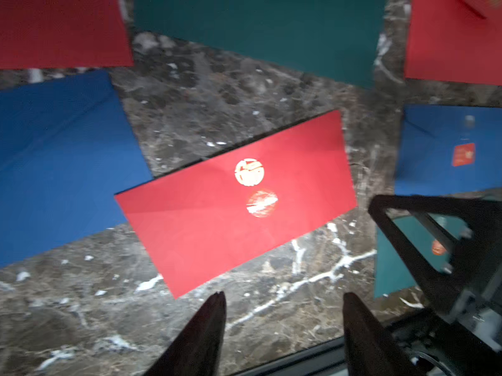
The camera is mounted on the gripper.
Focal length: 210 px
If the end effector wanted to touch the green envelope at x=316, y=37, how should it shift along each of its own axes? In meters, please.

Right by 0.036 m; up by 0.113 m; forward by 0.176 m

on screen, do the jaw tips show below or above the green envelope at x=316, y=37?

Below

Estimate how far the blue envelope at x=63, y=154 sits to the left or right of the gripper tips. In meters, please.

Left by 0.164 m

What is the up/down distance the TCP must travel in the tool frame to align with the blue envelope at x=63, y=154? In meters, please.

Up by 0.033 m

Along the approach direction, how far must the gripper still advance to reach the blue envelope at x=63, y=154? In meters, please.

0.091 m

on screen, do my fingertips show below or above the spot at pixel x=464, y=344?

Above

